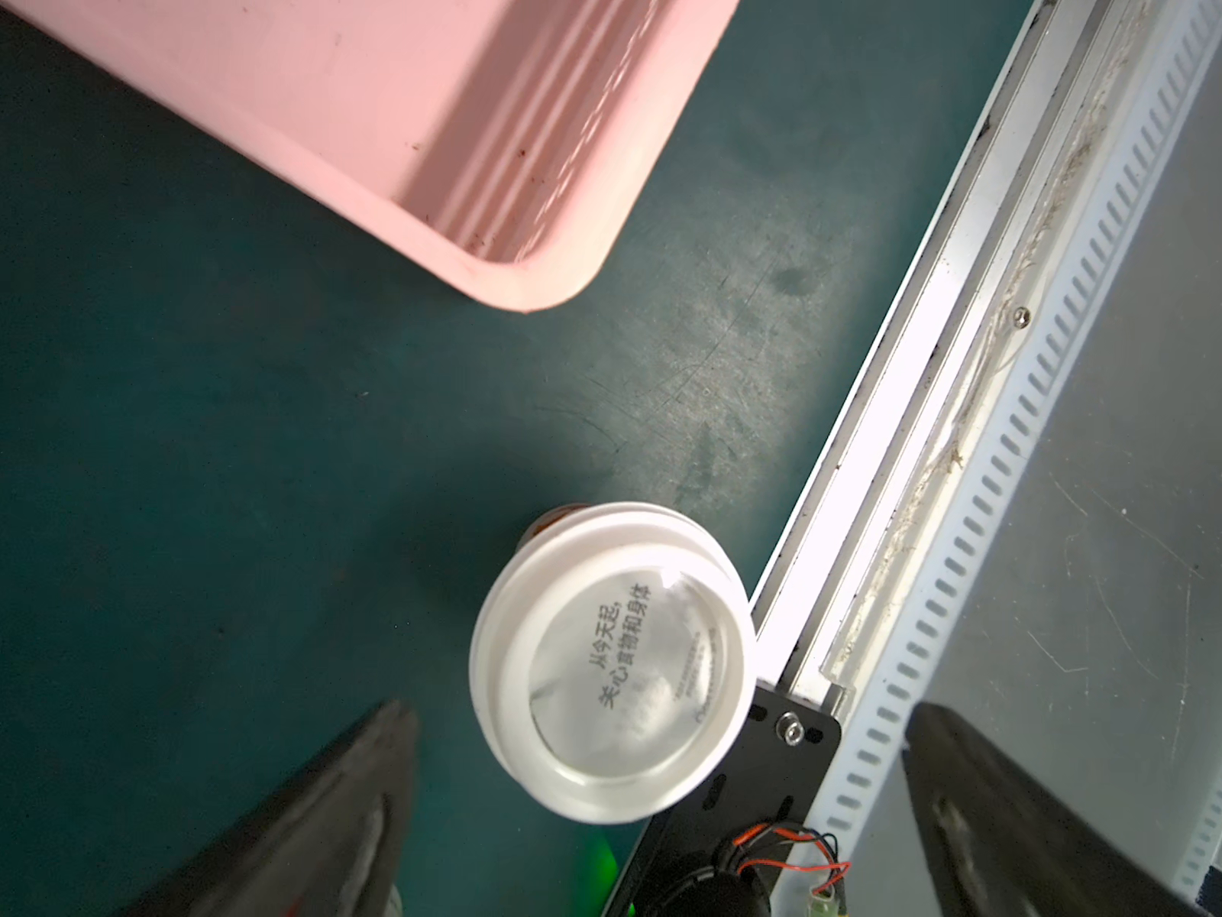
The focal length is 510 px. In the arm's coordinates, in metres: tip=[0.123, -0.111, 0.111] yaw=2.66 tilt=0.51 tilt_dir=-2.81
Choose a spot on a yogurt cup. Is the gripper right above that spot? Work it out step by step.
Yogurt cup: pixel (612, 638)
Going straight down, the gripper lands at: (618, 657)
Offset right in the picture ≈ -0.001 m
Offset up in the picture ≈ 0.005 m
Picture right, in the arm's axes = (cos(yaw), sin(yaw)) = (cos(2.66), sin(2.66)) = (-0.886, 0.463)
Picture up, in the arm's axes = (-sin(yaw), cos(yaw)) = (-0.463, -0.886)
Move = offset right × picture right + offset up × picture up = -0.001 × (-0.886, 0.463) + 0.005 × (-0.463, -0.886) = (-0.001, -0.005) m
Goal = tip + move = (0.123, -0.111) + (-0.001, -0.005) = (0.122, -0.116) m
Length of the move = √((-0.001)² + (-0.005)²) = 0.005 m
Lined up (within 0.02 m)? 0.005 < 0.02, so yes
